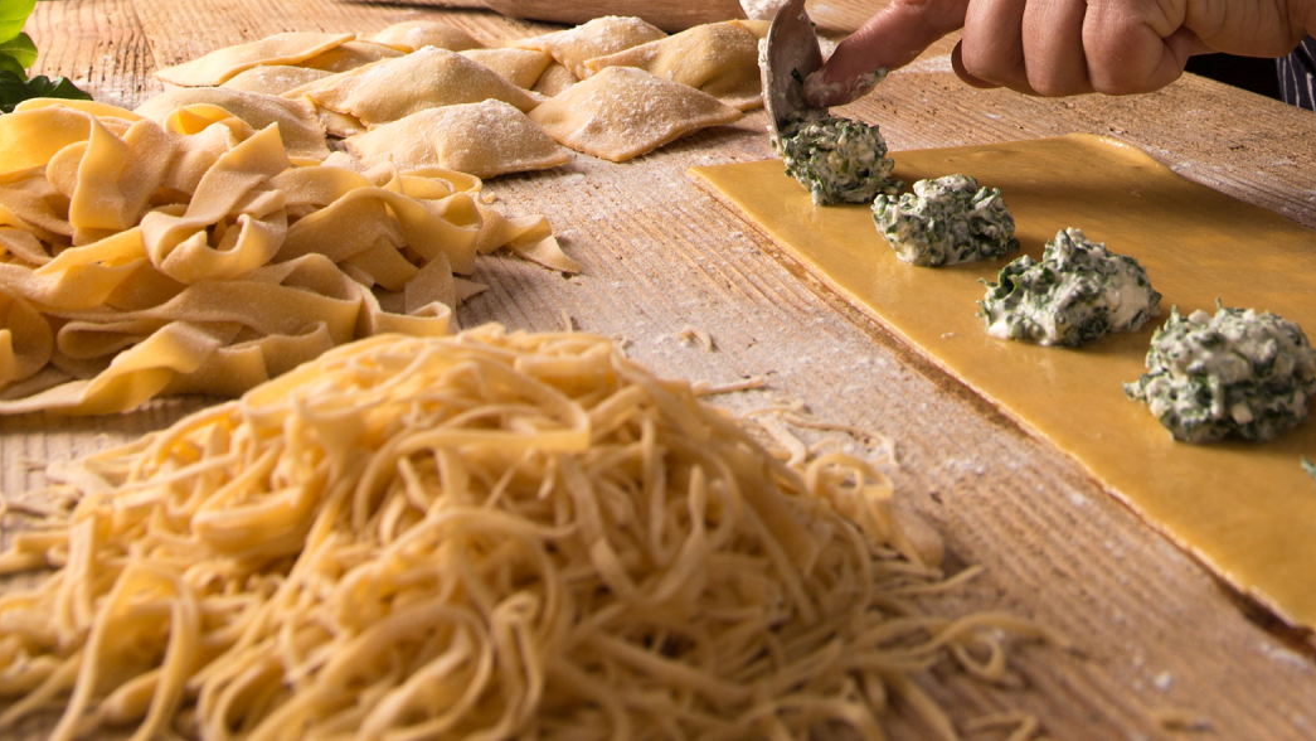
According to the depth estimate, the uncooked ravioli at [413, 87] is 0.851 meters from the camera.
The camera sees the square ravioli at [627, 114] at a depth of 0.842 meters.
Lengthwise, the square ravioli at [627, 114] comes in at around 0.086 meters.
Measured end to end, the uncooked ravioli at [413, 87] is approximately 0.099 meters.
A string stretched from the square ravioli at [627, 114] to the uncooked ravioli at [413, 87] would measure 0.093 meters.
